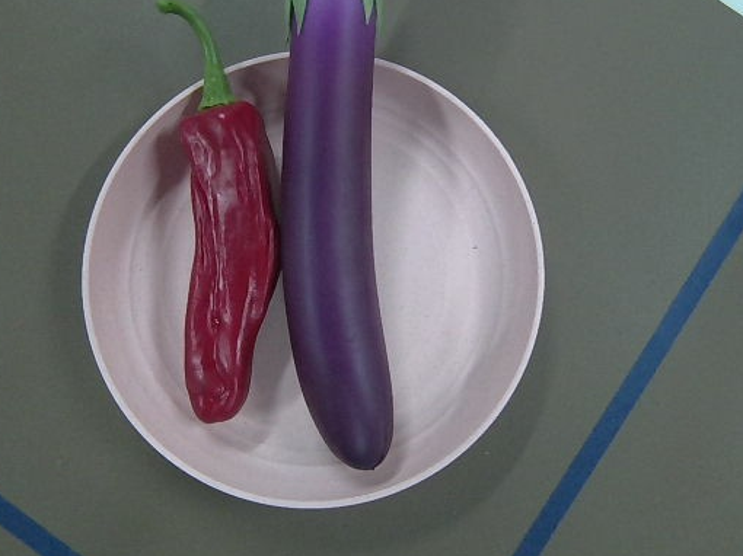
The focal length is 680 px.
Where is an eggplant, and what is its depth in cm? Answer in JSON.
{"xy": [335, 232], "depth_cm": 27.1}
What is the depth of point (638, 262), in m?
0.32
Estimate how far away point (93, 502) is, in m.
0.30
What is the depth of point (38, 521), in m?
0.30
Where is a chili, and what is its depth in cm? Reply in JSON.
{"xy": [227, 277], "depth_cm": 28.1}
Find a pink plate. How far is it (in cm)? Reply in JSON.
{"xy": [490, 262], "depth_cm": 31.1}
